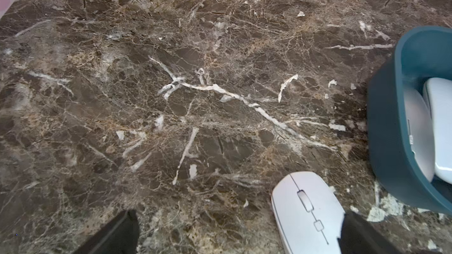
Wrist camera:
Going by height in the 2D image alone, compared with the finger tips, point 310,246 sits lower.
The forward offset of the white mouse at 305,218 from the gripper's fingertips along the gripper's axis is 5.2 cm.
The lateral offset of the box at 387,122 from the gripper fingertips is 13.0 cm to the right.
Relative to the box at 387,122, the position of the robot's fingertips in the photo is lower.
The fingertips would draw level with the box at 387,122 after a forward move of 9.3 cm.
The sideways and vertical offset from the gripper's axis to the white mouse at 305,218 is 5.5 cm to the right and 7.0 cm down.
